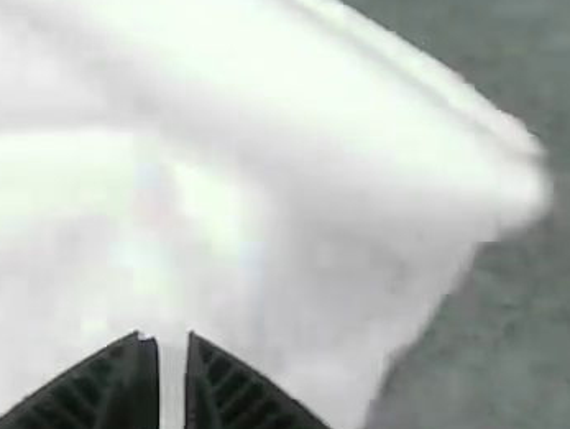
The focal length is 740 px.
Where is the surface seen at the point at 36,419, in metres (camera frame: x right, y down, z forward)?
(-0.035, 0.029, 0.100)

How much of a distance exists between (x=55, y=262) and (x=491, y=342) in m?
0.099

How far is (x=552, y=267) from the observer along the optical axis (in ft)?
0.541

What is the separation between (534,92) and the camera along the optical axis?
14.8 centimetres

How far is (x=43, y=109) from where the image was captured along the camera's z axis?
144 mm

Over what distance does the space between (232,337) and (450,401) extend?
2.15 inches

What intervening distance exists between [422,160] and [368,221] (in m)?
0.016

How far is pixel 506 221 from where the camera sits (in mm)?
159

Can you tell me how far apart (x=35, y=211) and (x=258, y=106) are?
0.052 metres

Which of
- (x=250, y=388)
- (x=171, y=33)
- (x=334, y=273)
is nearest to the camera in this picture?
(x=250, y=388)

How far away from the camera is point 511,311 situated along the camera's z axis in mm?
170

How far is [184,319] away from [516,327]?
2.91 inches

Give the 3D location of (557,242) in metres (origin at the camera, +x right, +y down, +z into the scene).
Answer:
(0.056, 0.006, 0.162)

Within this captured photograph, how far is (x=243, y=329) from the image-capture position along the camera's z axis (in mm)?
169

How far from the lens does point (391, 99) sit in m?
0.147

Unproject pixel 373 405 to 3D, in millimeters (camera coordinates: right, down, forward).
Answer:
(21, 46, 180)

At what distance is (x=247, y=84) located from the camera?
0.144 meters

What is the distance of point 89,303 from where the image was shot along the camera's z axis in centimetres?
16.4

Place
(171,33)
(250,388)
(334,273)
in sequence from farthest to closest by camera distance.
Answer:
(334,273) → (171,33) → (250,388)

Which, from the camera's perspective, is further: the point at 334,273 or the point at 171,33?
the point at 334,273

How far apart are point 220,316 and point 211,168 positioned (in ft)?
0.118

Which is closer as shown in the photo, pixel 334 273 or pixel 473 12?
pixel 473 12

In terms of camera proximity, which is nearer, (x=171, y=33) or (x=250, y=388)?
(x=250, y=388)
